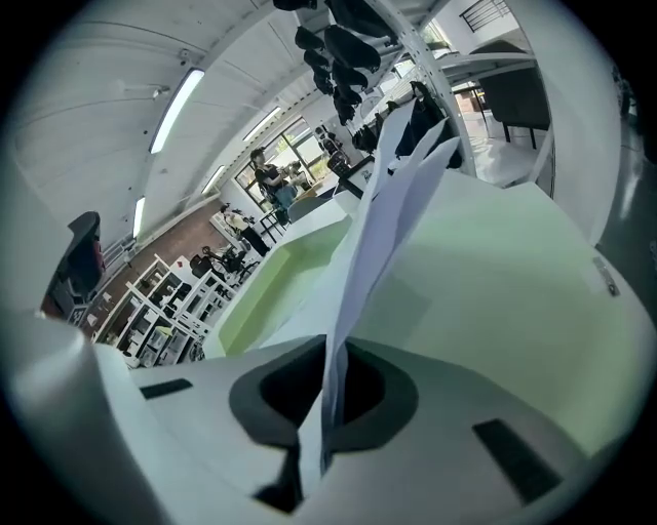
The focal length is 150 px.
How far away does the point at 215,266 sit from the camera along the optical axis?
9.996 ft

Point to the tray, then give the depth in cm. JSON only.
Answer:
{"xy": [272, 282], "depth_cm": 33.4}

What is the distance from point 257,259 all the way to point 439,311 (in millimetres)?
3935

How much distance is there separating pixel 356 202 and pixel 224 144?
165.82 inches

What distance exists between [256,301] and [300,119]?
213.27 inches

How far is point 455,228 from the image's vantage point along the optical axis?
0.175 meters

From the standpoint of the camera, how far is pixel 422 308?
13.8 centimetres

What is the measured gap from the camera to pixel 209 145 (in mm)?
2465

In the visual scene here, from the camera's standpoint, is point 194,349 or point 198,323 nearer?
point 198,323

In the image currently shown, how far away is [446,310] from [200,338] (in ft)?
11.120

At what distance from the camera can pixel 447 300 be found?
4.94 inches

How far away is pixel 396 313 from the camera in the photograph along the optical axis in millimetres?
152

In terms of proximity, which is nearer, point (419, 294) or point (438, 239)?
point (419, 294)

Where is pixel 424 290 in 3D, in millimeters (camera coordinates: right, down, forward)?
(105, 34, 149)

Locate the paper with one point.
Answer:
[390,205]

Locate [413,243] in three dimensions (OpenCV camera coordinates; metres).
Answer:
(0.124, -0.023, 0.205)

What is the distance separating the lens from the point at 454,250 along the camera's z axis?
0.155 metres

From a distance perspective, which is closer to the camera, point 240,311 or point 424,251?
point 424,251

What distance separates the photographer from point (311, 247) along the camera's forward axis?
0.327 m
